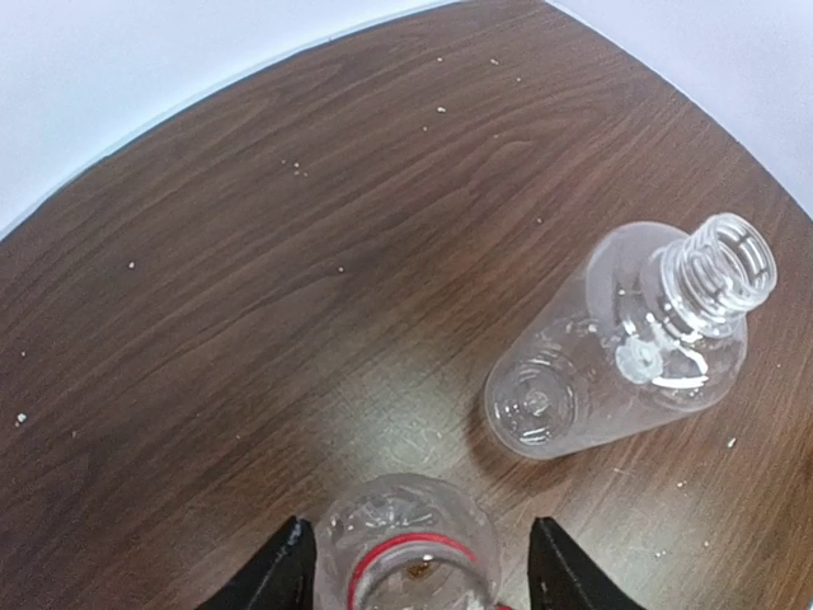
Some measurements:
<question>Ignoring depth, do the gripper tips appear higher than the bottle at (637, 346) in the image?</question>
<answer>no</answer>
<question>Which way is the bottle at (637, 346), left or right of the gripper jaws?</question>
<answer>right</answer>
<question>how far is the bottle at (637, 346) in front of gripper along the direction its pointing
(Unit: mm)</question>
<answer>36 millimetres</answer>
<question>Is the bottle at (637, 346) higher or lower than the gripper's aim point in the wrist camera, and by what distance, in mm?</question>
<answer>up by 33 millimetres</answer>
